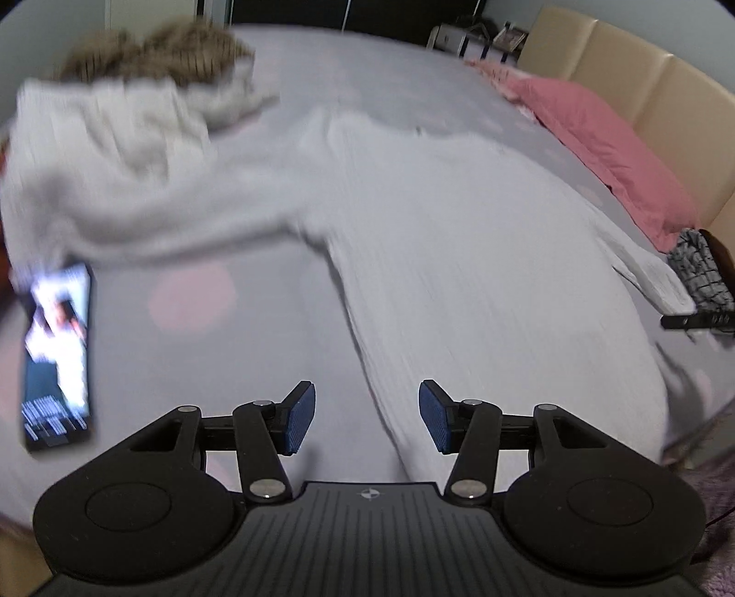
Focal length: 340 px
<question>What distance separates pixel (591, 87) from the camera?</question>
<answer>96.4 centimetres</answer>
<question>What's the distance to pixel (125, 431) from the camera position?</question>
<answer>17.0 centimetres</answer>
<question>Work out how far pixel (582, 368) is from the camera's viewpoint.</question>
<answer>27.8 centimetres</answer>
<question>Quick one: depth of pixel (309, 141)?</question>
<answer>37.2 centimetres</answer>
